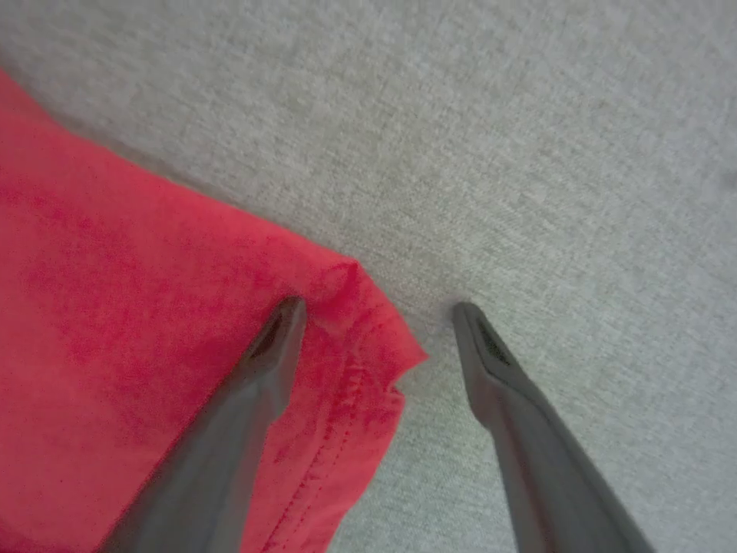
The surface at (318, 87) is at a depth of 8.8 cm.
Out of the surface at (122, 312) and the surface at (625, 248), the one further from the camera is the surface at (625, 248).
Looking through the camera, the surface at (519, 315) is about 10.7 cm away.
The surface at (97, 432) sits 9.2 cm from the camera.
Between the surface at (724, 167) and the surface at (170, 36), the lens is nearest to the surface at (170, 36).
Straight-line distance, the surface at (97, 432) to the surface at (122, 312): 3.2 cm.
